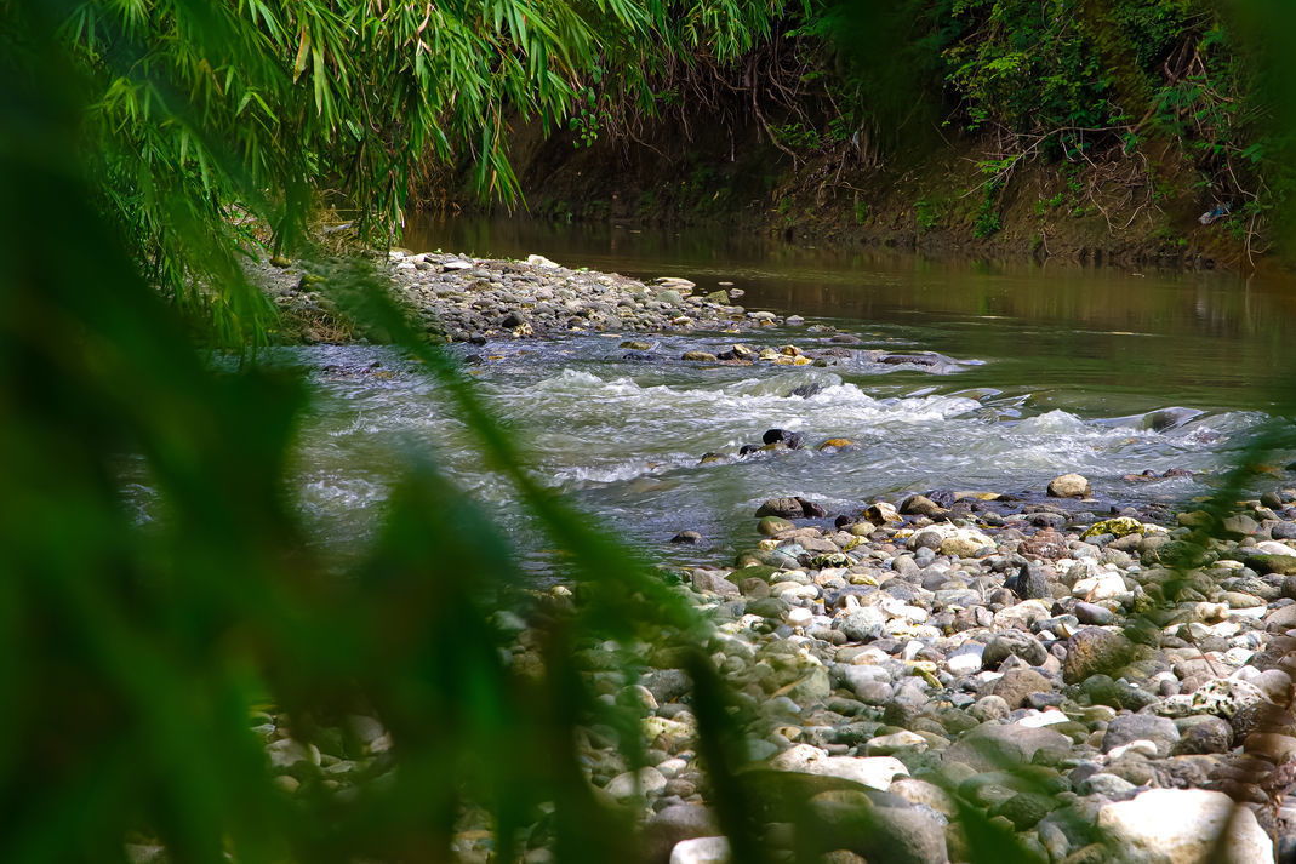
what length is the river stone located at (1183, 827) 1.2 ft or so.
